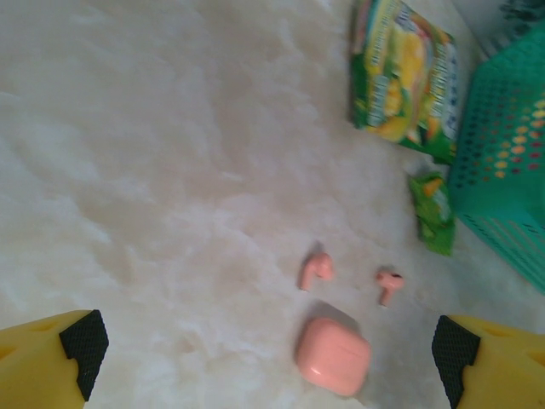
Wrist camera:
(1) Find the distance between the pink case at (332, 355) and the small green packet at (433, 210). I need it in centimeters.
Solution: roughly 16.8 centimeters
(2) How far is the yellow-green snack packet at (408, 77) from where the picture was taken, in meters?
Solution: Approximately 0.288 meters.
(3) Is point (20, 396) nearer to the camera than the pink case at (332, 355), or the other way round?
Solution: Point (20, 396) is the nearer one.
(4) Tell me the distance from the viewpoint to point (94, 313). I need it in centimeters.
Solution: 9.0 centimeters, roughly.
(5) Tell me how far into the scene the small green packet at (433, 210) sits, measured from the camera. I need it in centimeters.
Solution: The small green packet at (433, 210) sits about 30.9 centimeters away.
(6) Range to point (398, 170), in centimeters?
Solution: 31.5 centimeters, roughly.
